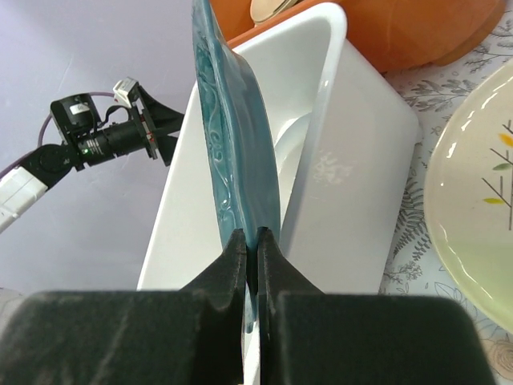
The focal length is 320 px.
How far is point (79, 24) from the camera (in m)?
0.711
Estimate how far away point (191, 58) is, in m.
0.845
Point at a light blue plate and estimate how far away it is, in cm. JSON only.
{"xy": [236, 123], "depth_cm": 13.4}
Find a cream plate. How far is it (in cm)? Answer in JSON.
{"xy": [469, 180], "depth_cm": 24.0}
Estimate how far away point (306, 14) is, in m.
0.241
